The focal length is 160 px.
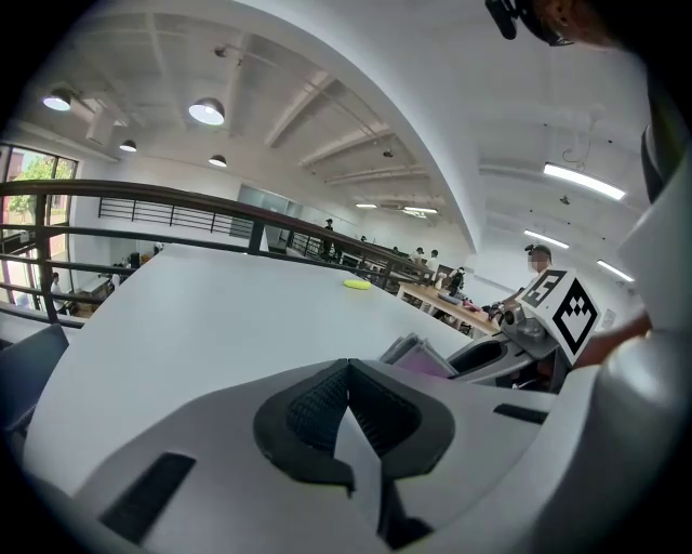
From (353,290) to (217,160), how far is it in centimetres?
563.3

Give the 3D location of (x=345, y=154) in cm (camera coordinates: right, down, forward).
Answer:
(-2.5, -376.8, 422.2)

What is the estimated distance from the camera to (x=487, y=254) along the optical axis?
14.056 ft

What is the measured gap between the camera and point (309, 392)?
0.066m

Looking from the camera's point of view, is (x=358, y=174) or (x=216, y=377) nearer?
(x=216, y=377)

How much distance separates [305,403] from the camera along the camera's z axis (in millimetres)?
62

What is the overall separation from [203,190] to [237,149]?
1765mm

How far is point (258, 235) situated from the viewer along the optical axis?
2.639 ft

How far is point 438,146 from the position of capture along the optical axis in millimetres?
1447

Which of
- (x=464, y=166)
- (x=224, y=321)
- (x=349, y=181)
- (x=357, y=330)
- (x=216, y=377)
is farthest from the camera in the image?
(x=349, y=181)

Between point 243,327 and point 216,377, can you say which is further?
point 243,327

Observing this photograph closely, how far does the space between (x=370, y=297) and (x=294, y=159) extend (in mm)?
6832

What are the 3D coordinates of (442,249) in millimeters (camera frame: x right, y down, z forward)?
(3273, -1014, 5043)

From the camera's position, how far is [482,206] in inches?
130.89

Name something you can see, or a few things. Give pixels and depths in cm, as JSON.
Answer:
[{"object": "cloth", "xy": [423, 354], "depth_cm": 15.0}]

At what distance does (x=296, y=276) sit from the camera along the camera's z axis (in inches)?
25.81

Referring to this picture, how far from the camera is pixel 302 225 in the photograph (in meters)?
0.931

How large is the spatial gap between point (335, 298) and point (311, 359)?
320 millimetres
